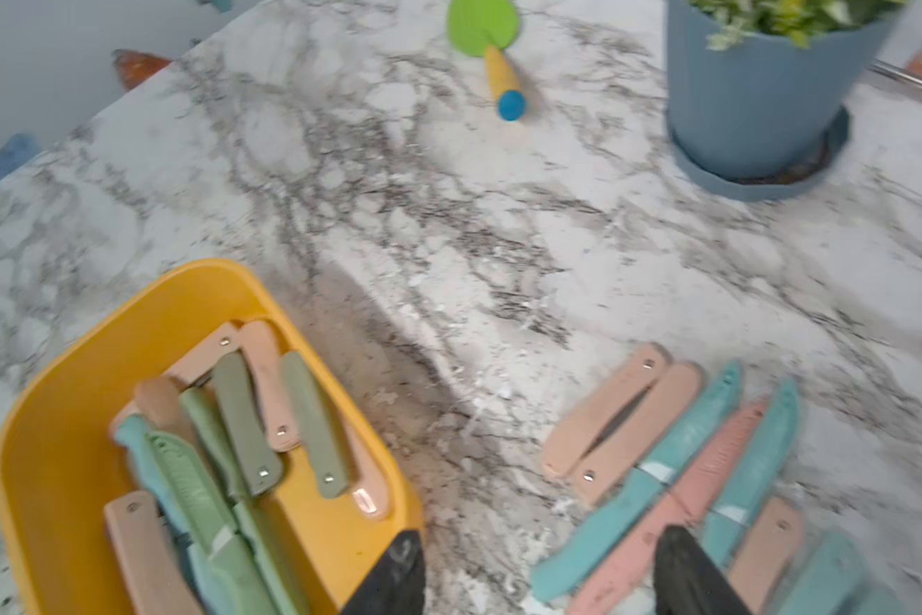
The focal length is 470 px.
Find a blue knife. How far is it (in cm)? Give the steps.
Pixel: (565, 569)
Opposite edges: (536, 597), (741, 382)
Size in pixels = √((741 − 536)² + (597 − 382)²) = 297 px
Real size ≈ 16.4 cm
Depth = focal length × real size / size in pixels = 470 × 16.4 / 297 = 26.0 cm
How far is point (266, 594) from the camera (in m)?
0.250
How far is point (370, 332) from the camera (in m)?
0.337
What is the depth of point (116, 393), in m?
0.309
